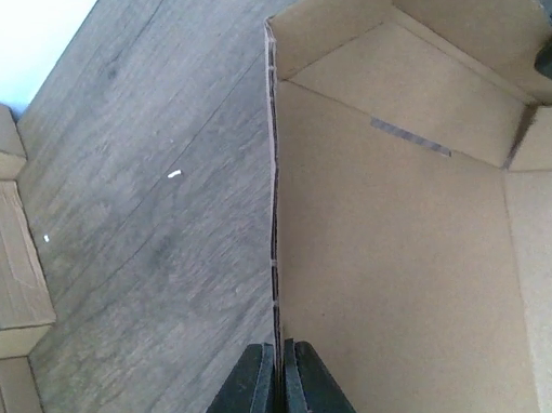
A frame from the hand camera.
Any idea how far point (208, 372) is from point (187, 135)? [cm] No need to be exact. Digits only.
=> 18
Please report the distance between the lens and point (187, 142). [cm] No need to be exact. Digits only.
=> 34
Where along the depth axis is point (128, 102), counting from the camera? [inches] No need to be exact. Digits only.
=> 15
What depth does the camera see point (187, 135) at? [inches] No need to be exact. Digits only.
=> 13
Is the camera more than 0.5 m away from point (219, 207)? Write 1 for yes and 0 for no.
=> 0
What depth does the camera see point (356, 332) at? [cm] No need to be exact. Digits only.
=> 12
